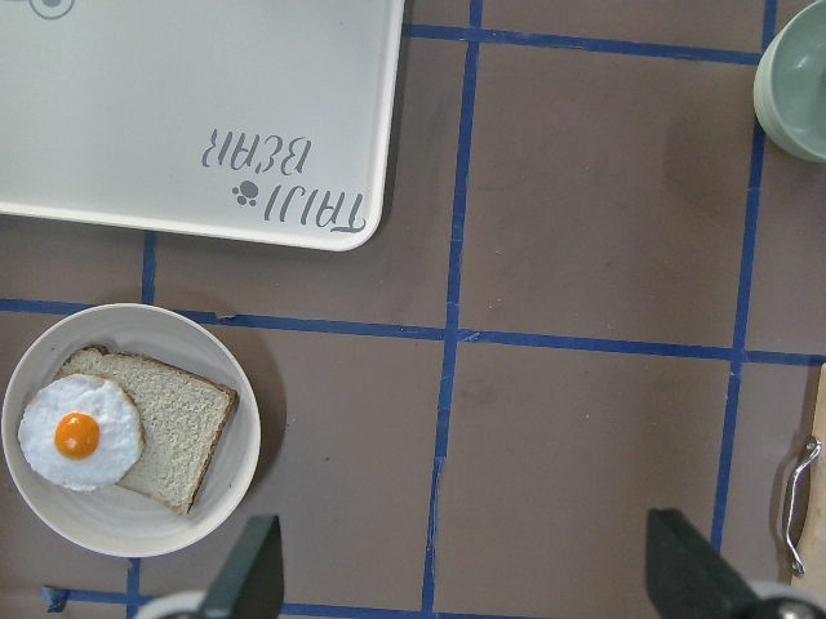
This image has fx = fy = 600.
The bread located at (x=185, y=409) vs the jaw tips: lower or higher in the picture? Higher.
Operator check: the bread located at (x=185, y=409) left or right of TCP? Left.
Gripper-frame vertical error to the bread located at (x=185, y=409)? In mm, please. 48 mm down.
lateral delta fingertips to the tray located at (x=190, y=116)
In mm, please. 191 mm to the left.
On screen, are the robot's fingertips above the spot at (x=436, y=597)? Yes.
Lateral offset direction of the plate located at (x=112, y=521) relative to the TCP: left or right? Left.
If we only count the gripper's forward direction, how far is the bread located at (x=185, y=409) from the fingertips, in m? 0.303 m.
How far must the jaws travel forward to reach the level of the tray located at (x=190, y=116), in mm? 329 mm.
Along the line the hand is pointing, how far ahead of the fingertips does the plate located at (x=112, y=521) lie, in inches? 12.2 in.
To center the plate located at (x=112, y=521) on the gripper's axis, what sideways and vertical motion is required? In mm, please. 257 mm to the left / 142 mm down.
